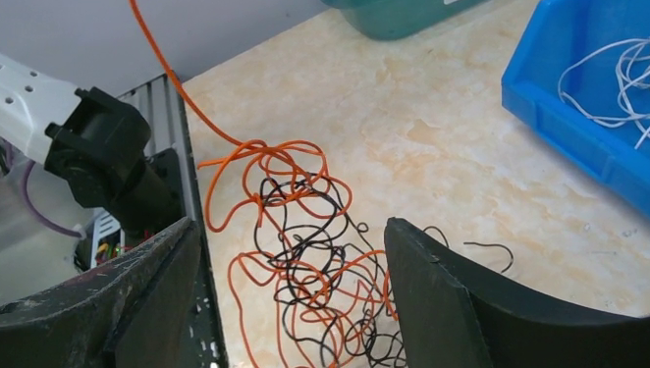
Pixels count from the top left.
Query: Quick check: how far is the spot at pixel x=427, y=139 from the spot at pixel x=573, y=81? Measure in cm.
Result: 13.4 centimeters
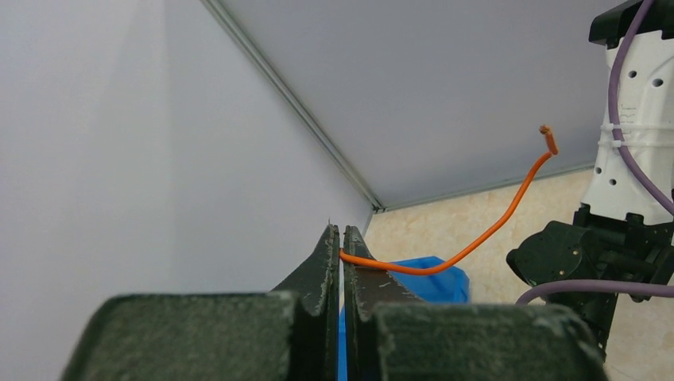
Query: Quick check: how far is the spot at pixel x=122, y=198 from the spot at pixel x=566, y=255? Measure in cm.
Result: 69.3 centimeters
